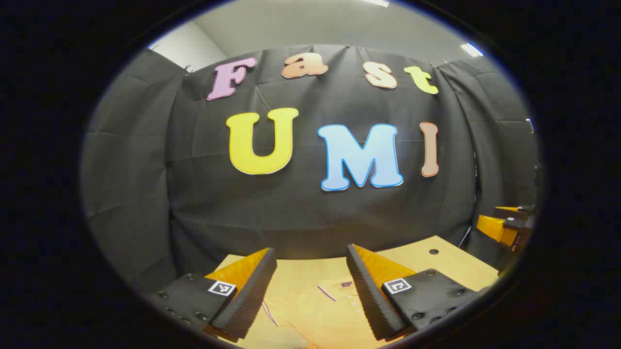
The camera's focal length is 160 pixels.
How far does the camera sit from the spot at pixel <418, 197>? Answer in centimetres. 73.2cm.
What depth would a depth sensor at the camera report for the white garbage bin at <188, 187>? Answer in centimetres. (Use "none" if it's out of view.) none
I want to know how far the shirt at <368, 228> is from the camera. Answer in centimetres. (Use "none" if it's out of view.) none
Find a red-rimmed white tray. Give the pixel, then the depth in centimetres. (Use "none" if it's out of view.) none
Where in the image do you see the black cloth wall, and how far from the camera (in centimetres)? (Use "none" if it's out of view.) <310, 204>, 74.5cm
